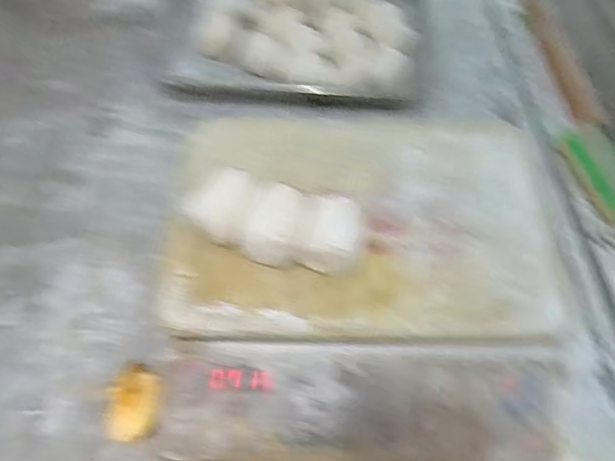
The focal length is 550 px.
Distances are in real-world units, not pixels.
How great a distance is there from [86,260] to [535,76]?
60.8 centimetres

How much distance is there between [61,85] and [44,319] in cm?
33.9

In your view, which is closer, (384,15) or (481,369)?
(481,369)

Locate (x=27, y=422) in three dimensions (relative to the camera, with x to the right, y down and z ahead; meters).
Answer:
(-0.241, 0.166, 0.486)

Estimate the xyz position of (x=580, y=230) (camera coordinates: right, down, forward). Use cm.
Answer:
(30.6, 0.0, 59.5)

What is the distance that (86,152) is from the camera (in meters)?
0.671

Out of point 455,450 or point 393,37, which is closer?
point 455,450

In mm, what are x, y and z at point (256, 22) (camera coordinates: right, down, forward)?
(-69, -285, 756)

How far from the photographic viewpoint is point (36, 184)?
0.637 m

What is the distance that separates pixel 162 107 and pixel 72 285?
254mm

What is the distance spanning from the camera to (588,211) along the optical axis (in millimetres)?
599

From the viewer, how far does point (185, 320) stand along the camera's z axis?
0.431 meters

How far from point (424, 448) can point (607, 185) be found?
37.3 cm

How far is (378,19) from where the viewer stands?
75.0cm

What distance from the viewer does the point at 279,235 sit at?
17.28 inches

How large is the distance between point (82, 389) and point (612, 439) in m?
0.478

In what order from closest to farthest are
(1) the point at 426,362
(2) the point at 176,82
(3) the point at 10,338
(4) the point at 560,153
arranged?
(1) the point at 426,362
(3) the point at 10,338
(4) the point at 560,153
(2) the point at 176,82

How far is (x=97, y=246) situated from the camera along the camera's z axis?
1.960 feet

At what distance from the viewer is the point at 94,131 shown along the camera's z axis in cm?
69.0

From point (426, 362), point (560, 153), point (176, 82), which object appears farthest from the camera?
point (176, 82)

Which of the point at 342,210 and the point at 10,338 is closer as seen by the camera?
the point at 342,210

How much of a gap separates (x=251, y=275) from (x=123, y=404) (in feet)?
0.494

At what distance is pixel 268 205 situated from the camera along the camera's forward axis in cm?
44.4
